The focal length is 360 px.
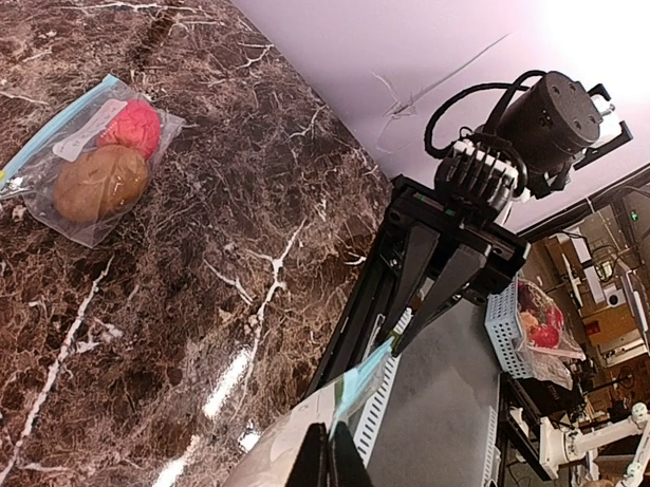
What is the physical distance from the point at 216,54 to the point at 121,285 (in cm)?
42.6

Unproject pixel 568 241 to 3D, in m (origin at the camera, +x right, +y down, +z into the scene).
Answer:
(0.580, -0.005, 0.733)

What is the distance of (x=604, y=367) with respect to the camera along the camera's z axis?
3.792 meters

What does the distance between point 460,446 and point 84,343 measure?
1.955 ft

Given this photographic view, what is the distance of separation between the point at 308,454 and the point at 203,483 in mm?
261

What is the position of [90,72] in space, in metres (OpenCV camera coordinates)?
(-0.278, -0.204, 0.335)

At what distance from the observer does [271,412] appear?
0.337 m

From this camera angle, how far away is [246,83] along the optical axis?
55.1 cm

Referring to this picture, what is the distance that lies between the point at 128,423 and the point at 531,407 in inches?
38.67

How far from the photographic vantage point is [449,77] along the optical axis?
67.8 centimetres

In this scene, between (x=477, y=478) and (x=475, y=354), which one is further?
(x=475, y=354)

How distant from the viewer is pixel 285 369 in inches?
14.74

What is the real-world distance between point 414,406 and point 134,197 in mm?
466

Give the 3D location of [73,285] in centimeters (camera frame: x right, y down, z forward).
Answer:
(-21.0, 3.5, 25.2)

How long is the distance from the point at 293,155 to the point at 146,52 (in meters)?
0.275

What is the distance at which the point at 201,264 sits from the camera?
1.168 feet

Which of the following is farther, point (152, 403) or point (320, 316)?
point (320, 316)

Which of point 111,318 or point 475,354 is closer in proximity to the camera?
point 111,318

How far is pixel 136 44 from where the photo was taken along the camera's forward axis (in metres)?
0.406

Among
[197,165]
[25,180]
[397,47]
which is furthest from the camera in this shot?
[397,47]

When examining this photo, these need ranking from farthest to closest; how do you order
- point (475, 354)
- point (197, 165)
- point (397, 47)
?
point (475, 354), point (397, 47), point (197, 165)

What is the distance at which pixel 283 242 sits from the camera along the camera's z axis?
0.457 m

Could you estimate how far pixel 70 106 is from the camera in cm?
28.8
